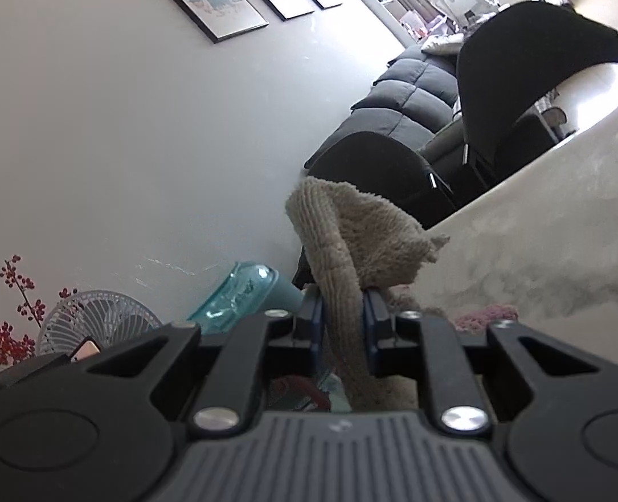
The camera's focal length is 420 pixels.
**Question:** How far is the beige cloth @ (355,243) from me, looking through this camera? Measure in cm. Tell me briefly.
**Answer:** Estimated at 13.6cm.

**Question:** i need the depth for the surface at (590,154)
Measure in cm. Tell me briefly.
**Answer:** About 31.6cm.

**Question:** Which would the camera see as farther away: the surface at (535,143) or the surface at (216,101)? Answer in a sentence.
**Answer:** I'd go with the surface at (216,101).

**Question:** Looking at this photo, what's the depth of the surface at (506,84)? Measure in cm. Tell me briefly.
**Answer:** Somewhere near 94.8cm.

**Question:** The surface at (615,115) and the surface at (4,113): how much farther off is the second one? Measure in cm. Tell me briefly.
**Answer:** Around 44.4cm deeper.

